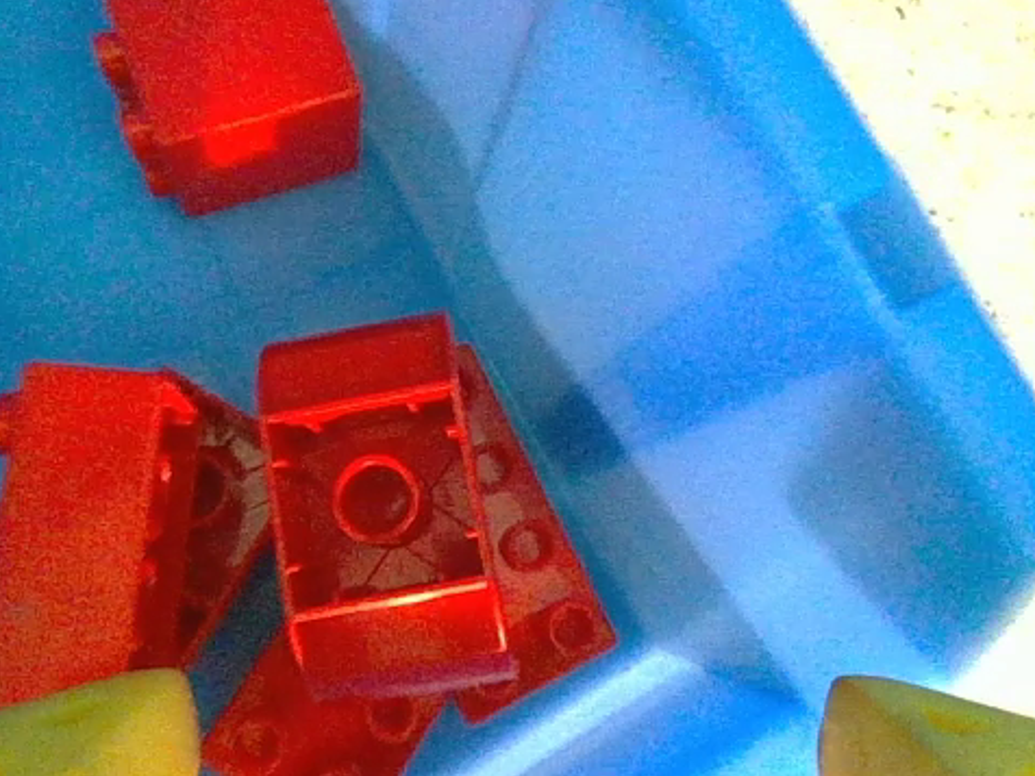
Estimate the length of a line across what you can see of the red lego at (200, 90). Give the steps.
True size ≈ 4.4 cm
Edge pixels: (122, 114), (345, 48)
Size in pixels = √((345 - 122)² + (114 - 48)²) = 233 px
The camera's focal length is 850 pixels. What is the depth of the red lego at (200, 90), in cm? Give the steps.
Depth = focal length · true size / size in pixels = 850 · 4.4 / 233 = 16.1 cm
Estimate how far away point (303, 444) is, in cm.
13.1
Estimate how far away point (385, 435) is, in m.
0.133
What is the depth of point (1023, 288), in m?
0.214
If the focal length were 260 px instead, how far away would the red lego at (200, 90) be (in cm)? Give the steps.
Depth = focal length · true size / size in pixels = 260 · 4.4 / 233 = 4.9 cm
